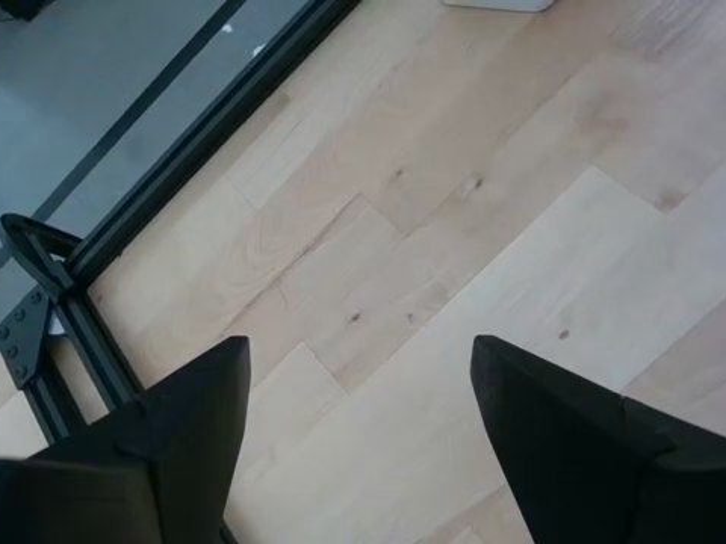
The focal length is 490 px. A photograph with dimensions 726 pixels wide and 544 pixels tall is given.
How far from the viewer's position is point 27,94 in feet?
5.869

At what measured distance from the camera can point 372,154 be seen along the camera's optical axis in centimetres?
33.3

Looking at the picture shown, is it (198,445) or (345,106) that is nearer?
(198,445)

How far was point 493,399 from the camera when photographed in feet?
0.318

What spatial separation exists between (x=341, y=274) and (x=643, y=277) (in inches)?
6.65

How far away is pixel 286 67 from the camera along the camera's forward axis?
1.196 ft

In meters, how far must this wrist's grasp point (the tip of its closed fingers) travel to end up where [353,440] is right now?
0.198

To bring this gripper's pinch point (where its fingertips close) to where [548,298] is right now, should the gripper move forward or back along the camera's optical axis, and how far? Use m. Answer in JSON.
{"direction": "forward", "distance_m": 0.170}

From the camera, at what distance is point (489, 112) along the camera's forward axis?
0.317m

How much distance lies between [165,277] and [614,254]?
29.6 centimetres

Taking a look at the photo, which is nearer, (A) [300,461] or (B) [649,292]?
(B) [649,292]

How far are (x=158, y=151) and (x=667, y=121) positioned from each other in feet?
4.914

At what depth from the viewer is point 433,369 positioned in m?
0.288

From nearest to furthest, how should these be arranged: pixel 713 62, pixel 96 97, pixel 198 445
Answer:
pixel 198 445 < pixel 713 62 < pixel 96 97

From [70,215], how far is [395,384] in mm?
1628

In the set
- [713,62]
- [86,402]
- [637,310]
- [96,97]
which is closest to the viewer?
[637,310]

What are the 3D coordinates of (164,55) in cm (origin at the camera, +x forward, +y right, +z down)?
(160.6, -67.6, -73.7)

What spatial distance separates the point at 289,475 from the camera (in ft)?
0.969

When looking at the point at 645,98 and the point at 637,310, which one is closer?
the point at 637,310

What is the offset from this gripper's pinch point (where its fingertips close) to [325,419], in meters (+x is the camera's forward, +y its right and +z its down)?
(0.188, -0.023, 0.070)

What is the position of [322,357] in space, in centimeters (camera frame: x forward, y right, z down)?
(30.8, -2.6, 5.4)

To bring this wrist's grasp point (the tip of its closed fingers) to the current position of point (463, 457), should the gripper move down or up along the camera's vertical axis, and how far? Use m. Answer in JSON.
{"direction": "down", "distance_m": 0.081}

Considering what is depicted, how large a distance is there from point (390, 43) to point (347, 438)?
27.1 cm

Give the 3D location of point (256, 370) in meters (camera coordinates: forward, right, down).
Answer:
(0.319, -0.071, 0.066)

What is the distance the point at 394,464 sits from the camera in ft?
0.920

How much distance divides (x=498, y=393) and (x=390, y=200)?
0.237 metres

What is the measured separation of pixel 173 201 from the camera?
373 mm
